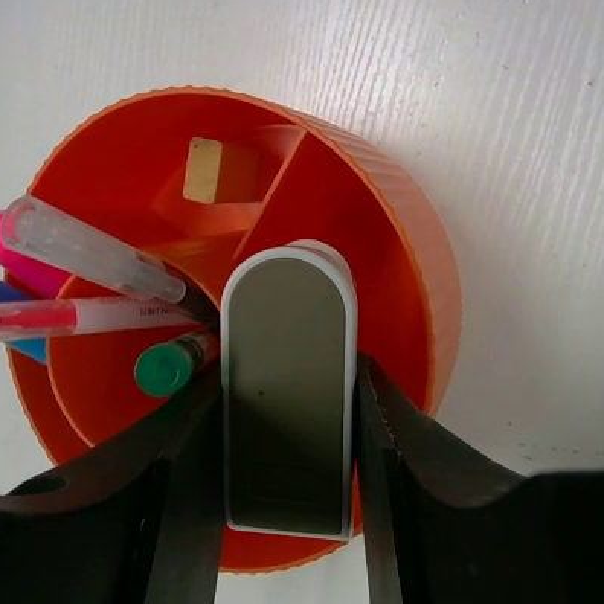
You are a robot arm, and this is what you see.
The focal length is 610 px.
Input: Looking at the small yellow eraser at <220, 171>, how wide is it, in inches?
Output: Around 0.8 in.
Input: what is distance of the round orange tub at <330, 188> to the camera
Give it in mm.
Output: Around 197 mm.
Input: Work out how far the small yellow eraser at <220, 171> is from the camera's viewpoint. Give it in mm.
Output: Around 205 mm.
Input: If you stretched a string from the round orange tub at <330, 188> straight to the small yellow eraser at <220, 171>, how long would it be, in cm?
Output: Around 3.9 cm.
